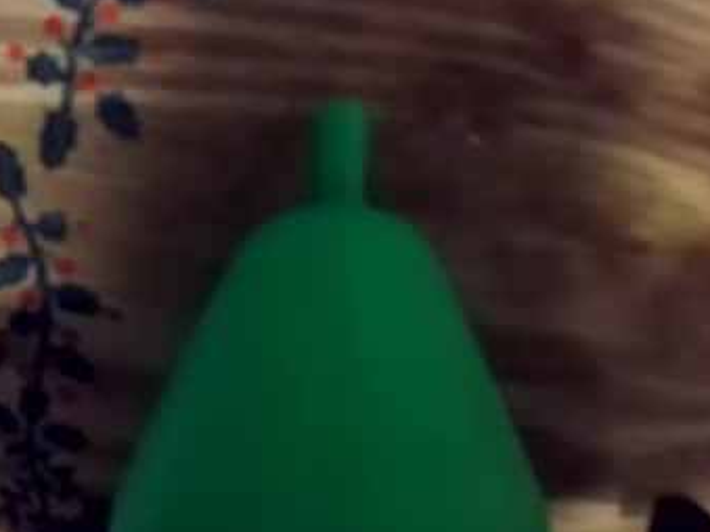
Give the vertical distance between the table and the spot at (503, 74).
About 0.0 cm.
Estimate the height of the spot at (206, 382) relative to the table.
About 3.5 cm.
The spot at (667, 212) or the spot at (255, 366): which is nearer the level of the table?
The spot at (667, 212).
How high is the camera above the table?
About 11.6 cm.
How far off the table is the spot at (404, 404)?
About 4.0 cm.
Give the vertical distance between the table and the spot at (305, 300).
About 3.3 cm.
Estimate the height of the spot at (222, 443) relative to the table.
About 4.1 cm.
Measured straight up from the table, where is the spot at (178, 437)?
About 3.7 cm.
